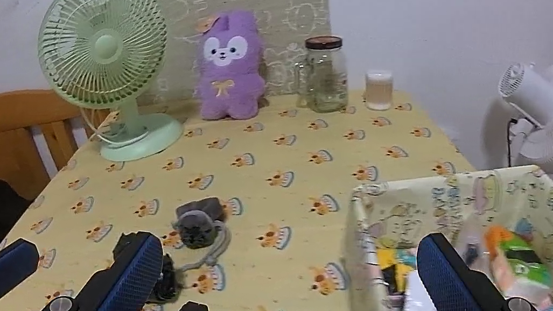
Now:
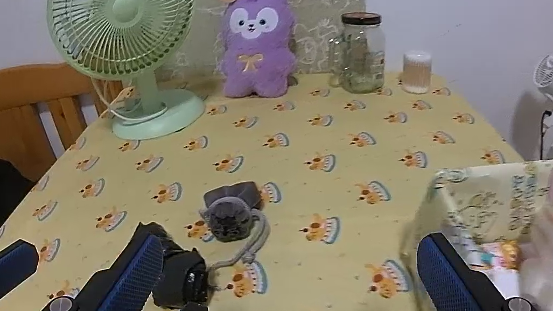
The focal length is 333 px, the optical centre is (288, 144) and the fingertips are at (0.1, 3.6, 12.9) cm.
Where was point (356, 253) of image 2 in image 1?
[302, 257]
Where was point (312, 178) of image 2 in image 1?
[271, 193]
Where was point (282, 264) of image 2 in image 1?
[239, 266]
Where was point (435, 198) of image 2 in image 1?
[353, 209]
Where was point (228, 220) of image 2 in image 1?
[194, 230]
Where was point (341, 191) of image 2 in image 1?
[295, 204]
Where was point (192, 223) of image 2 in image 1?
[167, 233]
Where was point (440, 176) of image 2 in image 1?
[358, 190]
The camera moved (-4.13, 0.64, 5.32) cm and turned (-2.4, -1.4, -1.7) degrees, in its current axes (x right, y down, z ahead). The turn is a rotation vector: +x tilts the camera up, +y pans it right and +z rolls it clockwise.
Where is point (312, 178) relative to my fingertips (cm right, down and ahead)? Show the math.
In image 1: (271, 193)
Lens distortion: small
Corrected for the turn = (271, 193) rotated by (2.4, 1.4, 1.7) degrees = (278, 178)
Shift in x = 278 - 312 = -34 px
Pixels from centre = 278 - 288 = -10 px
Depth = (focal length * move right - pixels from centre * move ahead) / shift = (333 * (-4.13) - (-10) * 5.32) / (-34) = (-1375.29 - (-53.2)) / (-34) = -1322.09 / (-34) = 38.9 cm
Right of the camera = (x - centre x) * depth / focal length = (312 - 288) * 38.9 / 333 = 2.8 cm
Down from the camera = (y - centre y) * depth / focal length = (178 - 144) * 38.9 / 333 = 4.0 cm
From the fingertips = (right, down, depth) - fingertips = (2.8, 4.0, 38.9) - (0.1, 3.6, 12.9) = (2.7, 0.4, 26.0) cm
If I closed now, would that point be between the fingertips? no
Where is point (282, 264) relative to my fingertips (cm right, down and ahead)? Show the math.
In image 1: (239, 266)
Lens distortion: too large to triangulate
Estimated depth: about 27.9 cm
Right of the camera: about -0.5 cm
Down from the camera: about 10.5 cm
From the fingertips = (right, down, depth) - fingertips = (-0.5, 10.5, 27.9) - (0.1, 3.6, 12.9) = (-0.6, 6.9, 15.0) cm
If I closed now, would that point be between the fingertips? no
